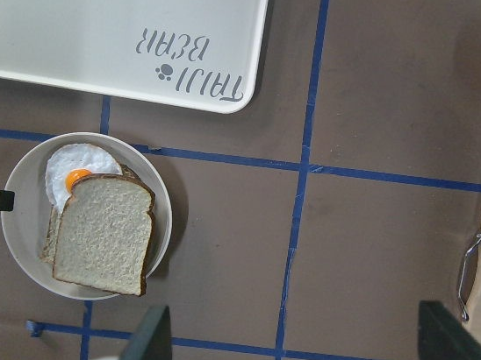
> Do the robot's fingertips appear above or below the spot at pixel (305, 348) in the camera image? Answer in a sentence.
The robot's fingertips appear above the spot at pixel (305, 348) in the camera image.
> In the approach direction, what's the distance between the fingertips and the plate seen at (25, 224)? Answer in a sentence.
Looking down the gripper's axis, the fingertips are behind the plate seen at (25, 224) by 32 centimetres.
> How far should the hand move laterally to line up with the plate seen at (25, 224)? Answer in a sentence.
Relative to the jaws, the side-to-side position of the plate seen at (25, 224) is 30 centimetres to the left.
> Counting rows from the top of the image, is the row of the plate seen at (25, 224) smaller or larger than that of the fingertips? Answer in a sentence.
The row number is smaller for the plate seen at (25, 224).
